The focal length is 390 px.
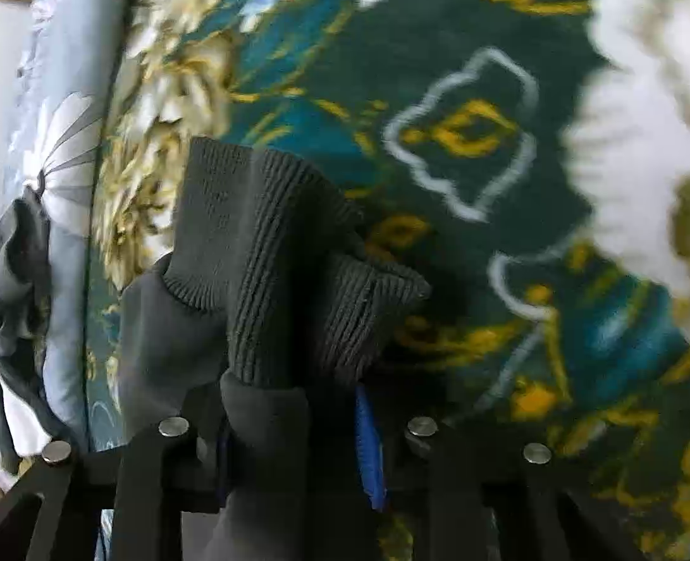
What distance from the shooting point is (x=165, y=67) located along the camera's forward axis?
0.251m

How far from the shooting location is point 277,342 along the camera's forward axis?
3.64 inches

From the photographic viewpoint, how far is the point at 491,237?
0.117 meters

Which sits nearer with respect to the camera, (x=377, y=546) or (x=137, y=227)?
(x=377, y=546)

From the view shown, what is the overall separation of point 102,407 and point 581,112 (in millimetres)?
473

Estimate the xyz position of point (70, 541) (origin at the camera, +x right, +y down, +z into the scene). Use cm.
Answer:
(-4.8, 5.1, 4.7)

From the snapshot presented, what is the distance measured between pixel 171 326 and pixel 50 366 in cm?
39.8

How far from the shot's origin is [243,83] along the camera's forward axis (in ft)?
0.617

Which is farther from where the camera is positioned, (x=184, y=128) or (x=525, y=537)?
(x=184, y=128)

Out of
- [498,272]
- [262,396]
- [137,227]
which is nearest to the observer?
[262,396]

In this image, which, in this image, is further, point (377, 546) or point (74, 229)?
point (74, 229)

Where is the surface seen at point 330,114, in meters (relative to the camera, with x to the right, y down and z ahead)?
(-0.005, -0.069, 0.153)

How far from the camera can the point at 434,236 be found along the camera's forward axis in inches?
5.06

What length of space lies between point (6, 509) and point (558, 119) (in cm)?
16.9

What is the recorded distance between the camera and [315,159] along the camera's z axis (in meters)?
0.158

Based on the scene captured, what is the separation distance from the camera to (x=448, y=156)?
123 mm

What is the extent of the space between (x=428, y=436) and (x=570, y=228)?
71 millimetres

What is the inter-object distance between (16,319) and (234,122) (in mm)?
360

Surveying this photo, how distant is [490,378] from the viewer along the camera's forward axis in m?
0.118

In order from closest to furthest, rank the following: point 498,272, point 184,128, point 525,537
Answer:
point 525,537 → point 498,272 → point 184,128

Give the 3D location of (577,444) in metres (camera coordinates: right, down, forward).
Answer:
(0.075, 0.052, 0.100)

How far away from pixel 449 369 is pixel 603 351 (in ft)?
0.172

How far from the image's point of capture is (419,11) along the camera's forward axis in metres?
0.123
